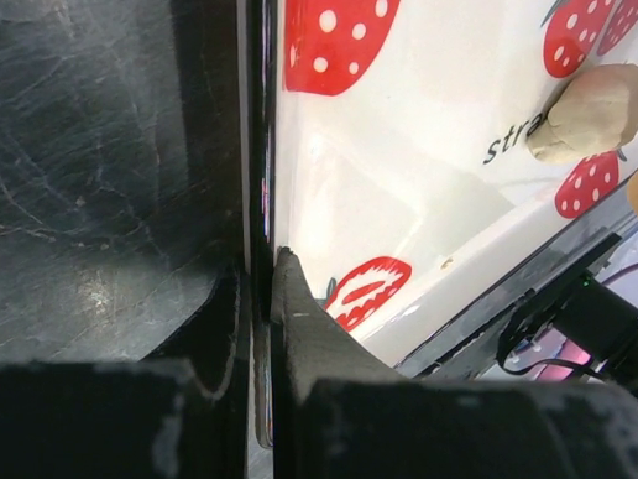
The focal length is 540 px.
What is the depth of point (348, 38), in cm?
12.4
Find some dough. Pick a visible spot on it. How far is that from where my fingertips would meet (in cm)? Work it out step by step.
Where the fingertips would meet: pixel (262, 264), depth ≈ 14.9 cm
Dough: pixel (601, 109), depth ≈ 21.6 cm
Ahead = object depth - fingertip depth = 21.6 - 14.9 = 6.7 cm
Right of the fingertips ≈ 13.7 cm
Down from the fingertips ≈ -5.4 cm
Straight-line distance = √(ahead² + right² + down²) = √(6.7² + 13.7² + (-5.4)²) = 16.2 cm
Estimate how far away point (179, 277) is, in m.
0.14
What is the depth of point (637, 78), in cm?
21.8
